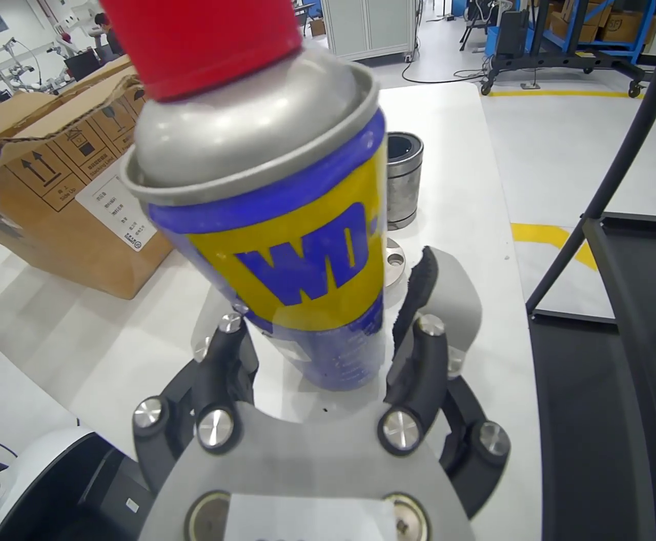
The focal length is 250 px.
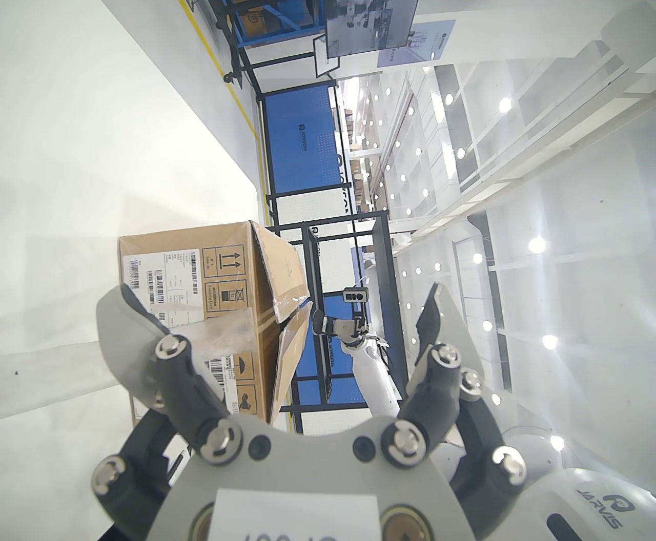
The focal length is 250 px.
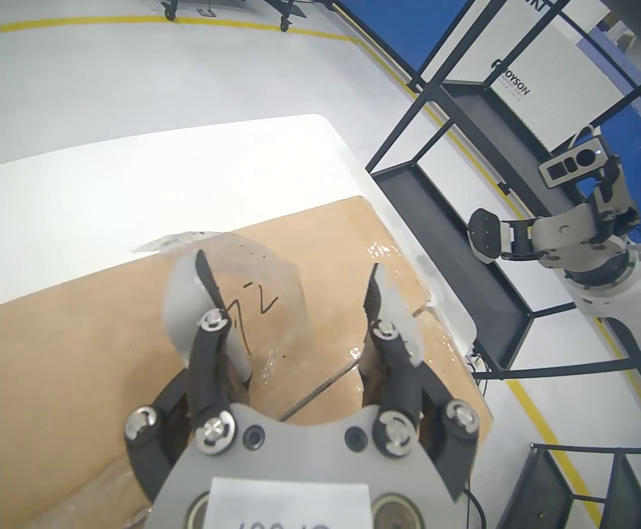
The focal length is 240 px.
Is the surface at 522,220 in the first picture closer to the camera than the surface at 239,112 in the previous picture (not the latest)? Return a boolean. True
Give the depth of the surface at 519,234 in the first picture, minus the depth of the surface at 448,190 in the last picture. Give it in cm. -91.9 cm.
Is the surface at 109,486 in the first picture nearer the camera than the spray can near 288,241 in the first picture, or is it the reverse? The spray can near 288,241 in the first picture.
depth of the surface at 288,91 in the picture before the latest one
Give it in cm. 342.8 cm.
